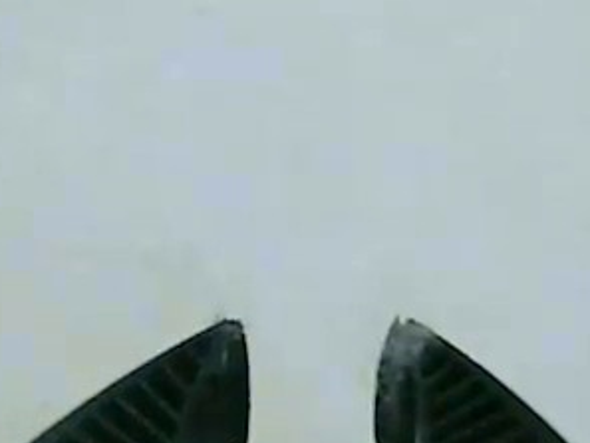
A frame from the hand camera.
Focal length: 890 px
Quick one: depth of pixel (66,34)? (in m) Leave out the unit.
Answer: 0.267
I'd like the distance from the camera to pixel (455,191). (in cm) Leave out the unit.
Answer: 28.6
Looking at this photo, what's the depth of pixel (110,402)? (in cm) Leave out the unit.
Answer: 11.1
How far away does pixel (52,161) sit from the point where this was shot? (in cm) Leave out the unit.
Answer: 24.9
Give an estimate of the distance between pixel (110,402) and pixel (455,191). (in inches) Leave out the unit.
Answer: 7.6
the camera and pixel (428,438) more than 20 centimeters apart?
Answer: No.
